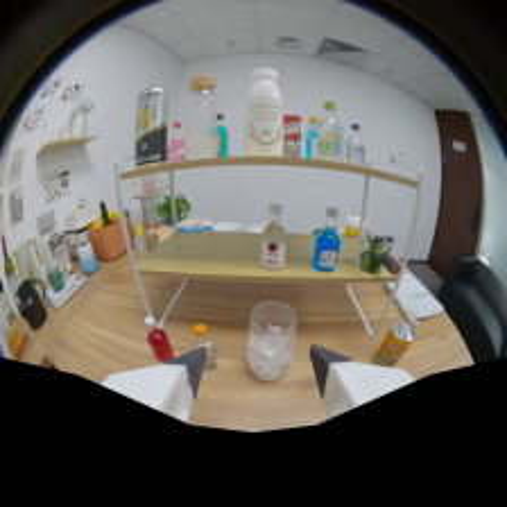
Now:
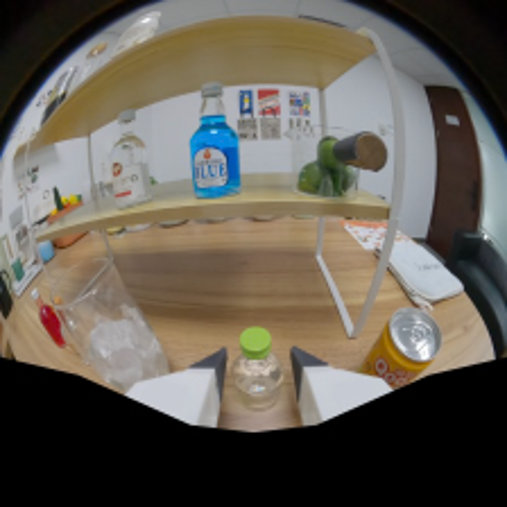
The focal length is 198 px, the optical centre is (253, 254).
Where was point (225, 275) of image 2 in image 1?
[291, 300]
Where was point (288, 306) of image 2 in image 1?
[336, 321]
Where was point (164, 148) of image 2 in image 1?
hidden
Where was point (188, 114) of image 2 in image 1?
hidden
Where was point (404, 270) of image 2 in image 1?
[402, 298]
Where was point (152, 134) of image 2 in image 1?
hidden
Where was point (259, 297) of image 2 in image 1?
[318, 315]
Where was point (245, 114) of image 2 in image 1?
hidden
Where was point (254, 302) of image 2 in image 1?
[316, 318]
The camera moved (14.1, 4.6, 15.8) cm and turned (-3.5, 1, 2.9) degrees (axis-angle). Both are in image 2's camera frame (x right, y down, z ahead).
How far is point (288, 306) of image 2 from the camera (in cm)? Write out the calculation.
In image 1: (336, 321)
Lens distortion: too large to triangulate
Depth ≈ 26.2 cm
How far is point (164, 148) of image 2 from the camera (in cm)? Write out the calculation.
In image 1: hidden, so can't triangulate
Depth ≈ 166.9 cm
